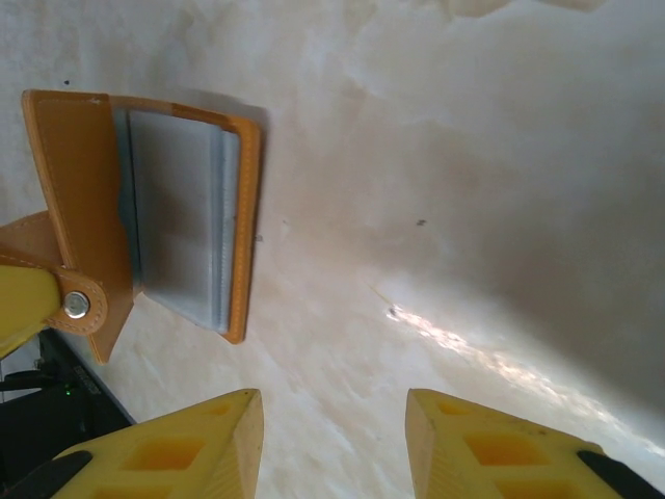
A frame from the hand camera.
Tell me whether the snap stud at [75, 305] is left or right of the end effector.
left
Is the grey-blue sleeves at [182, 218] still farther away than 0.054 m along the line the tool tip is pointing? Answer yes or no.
yes
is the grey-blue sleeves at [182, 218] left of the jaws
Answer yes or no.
yes
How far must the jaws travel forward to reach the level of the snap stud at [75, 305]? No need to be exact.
6 cm
